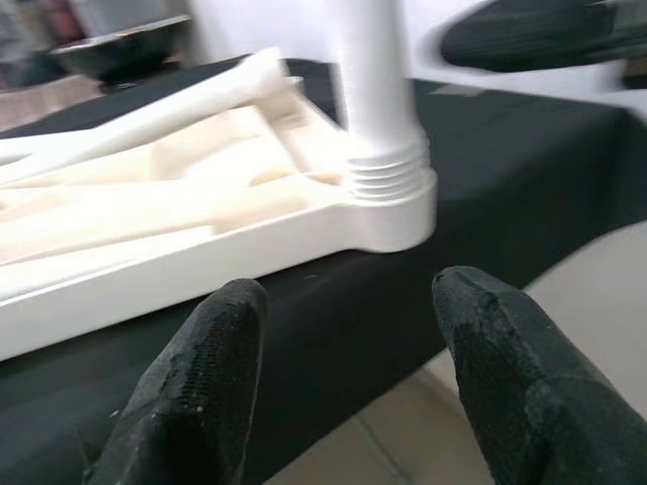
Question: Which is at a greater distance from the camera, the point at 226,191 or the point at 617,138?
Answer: The point at 617,138.

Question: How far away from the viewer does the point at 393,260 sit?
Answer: The point at 393,260 sits about 27.1 cm away.

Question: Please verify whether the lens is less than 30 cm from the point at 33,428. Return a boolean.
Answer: True

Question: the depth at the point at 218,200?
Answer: It's 29.5 cm away.

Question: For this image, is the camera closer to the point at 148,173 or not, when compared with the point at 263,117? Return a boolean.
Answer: True

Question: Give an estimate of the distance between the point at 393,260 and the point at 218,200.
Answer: Estimated: 13.0 cm.

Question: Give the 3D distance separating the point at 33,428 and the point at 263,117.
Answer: They're about 35.9 cm apart.

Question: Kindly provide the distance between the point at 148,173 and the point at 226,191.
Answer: Somewhere around 13.0 cm.

